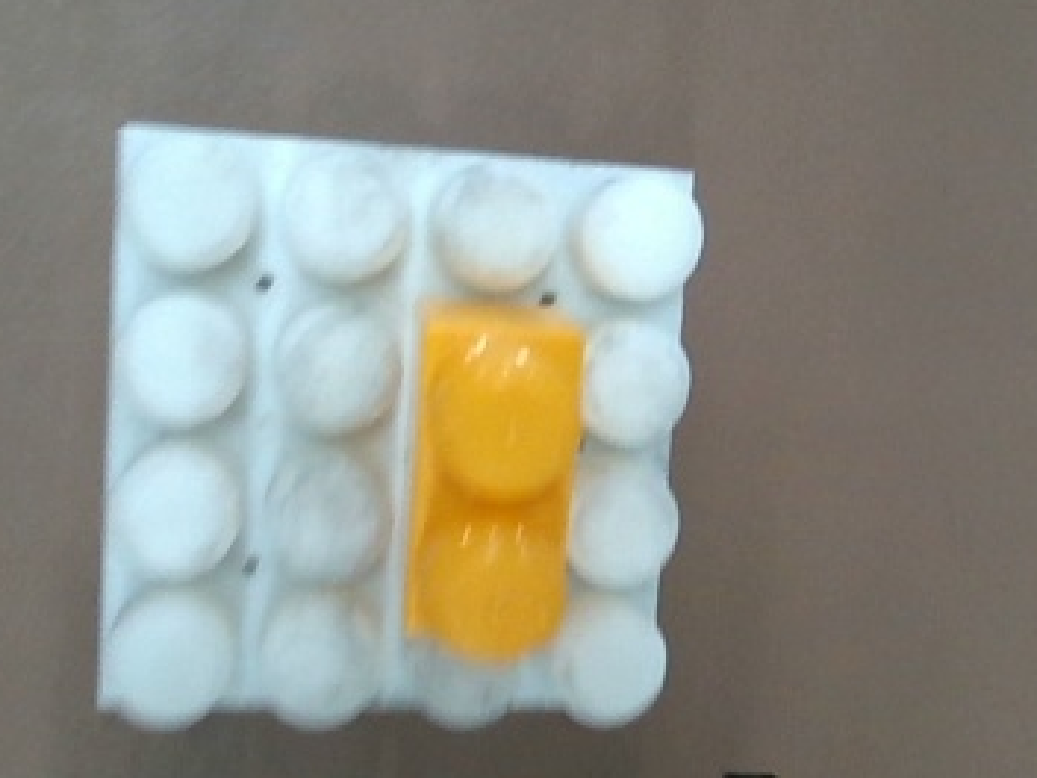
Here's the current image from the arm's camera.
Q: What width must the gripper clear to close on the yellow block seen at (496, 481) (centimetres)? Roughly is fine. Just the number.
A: 3
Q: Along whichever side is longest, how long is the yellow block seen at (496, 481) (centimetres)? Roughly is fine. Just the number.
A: 7
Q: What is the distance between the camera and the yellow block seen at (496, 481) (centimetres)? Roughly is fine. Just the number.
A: 21
